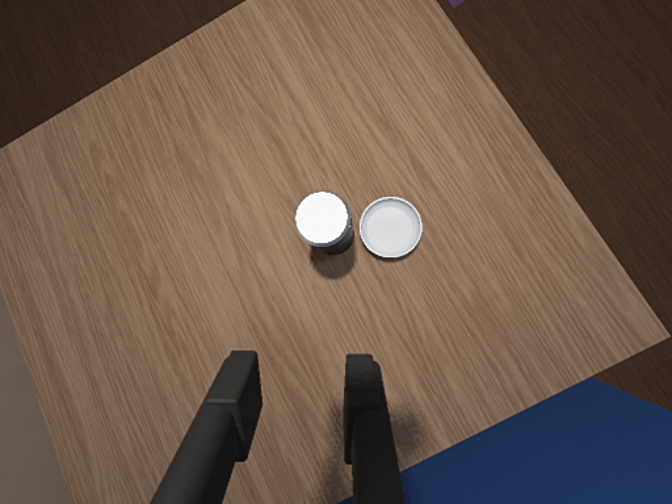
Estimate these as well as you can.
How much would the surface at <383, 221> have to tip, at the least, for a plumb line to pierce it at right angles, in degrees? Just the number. 0
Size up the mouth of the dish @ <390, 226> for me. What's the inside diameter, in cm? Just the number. 8.6
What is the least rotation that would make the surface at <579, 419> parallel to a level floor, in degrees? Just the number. 90
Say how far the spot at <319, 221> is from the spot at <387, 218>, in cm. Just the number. 14.8
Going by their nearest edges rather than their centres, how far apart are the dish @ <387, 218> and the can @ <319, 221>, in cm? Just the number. 0.8
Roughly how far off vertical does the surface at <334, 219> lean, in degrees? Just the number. 90
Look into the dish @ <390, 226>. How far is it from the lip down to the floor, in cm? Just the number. 1.6
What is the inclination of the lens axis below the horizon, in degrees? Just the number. 82
